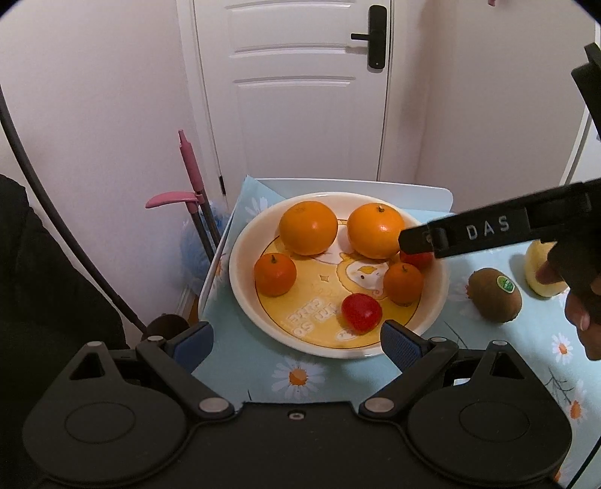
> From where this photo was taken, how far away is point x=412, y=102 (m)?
0.981 meters
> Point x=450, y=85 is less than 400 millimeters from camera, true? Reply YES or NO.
NO
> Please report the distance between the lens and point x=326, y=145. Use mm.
1186 millimeters
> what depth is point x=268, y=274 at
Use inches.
9.6 inches
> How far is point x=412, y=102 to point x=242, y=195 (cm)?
106.0 centimeters
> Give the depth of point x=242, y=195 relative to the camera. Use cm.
30.5 centimeters
